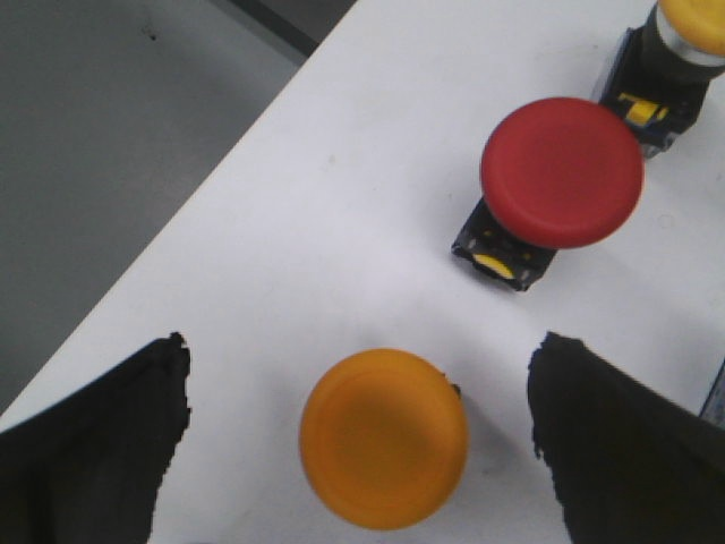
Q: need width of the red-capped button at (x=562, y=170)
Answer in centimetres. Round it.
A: 4 cm
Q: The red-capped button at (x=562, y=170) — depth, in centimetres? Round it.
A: 13 cm
